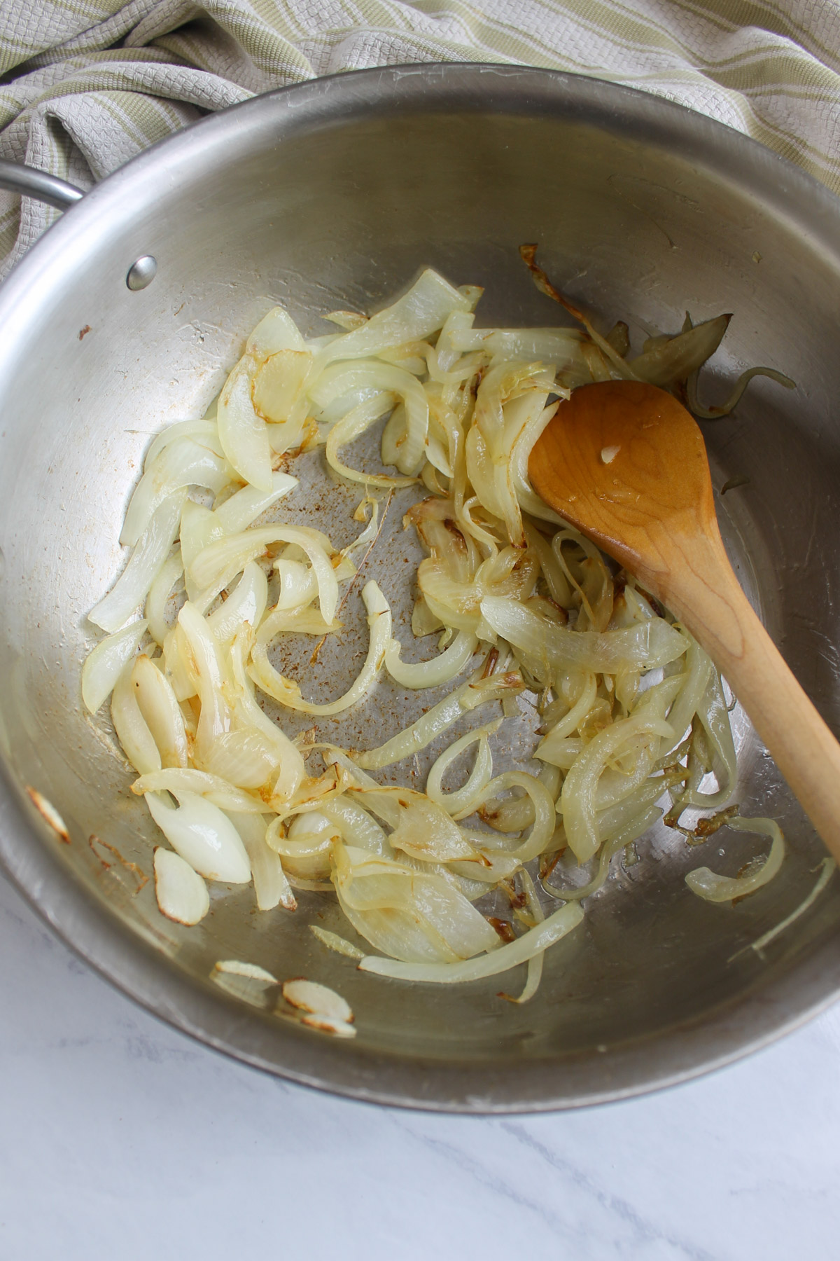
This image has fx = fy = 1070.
**Question:** Please, the length of the sliced onion at (482, 962)?
1. 72 mm
2. 127 mm
**Answer:** 1

**Question:** I'd like the distance from the camera to the sliced onion at (482, 962).
1. 164 mm
2. 337 mm
3. 235 mm
4. 115 mm
**Answer:** 2

